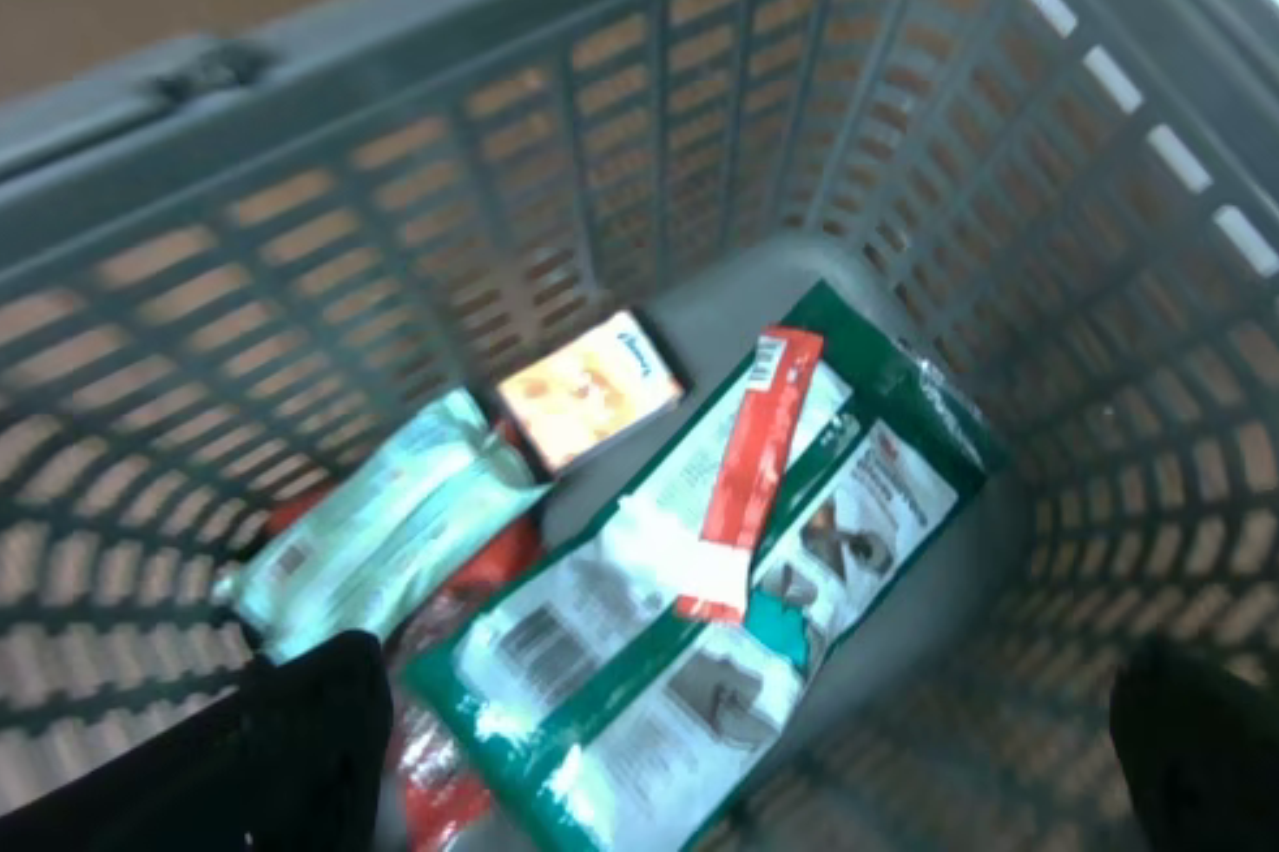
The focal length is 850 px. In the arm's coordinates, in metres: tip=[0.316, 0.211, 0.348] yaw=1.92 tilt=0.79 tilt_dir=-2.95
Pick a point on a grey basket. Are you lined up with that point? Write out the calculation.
Grey basket: at (991, 118)
Going straight down, the gripper lands at: (639, 670)
Error right in the picture ≈ 0.124 m
Error up in the picture ≈ 0.210 m
Picture right, in the arm's axes = (cos(yaw), sin(yaw)) = (cos(1.92), sin(1.92)) = (-0.342, 0.940)
Picture up, in the arm's axes = (-sin(yaw), cos(yaw)) = (-0.940, -0.342)
Move = error right × picture right + error up × picture up = 0.124 × (-0.342, 0.940) + 0.210 × (-0.940, -0.342) = (-0.240, 0.045) m
Goal = tip + move = (0.316, 0.211) + (-0.240, 0.045) = (0.076, 0.256) m
Distance to move = √((-0.240)² + 0.045²) = 0.244 m
Lined up (within 0.02 m)? 0.244 ≥ 0.02, so no
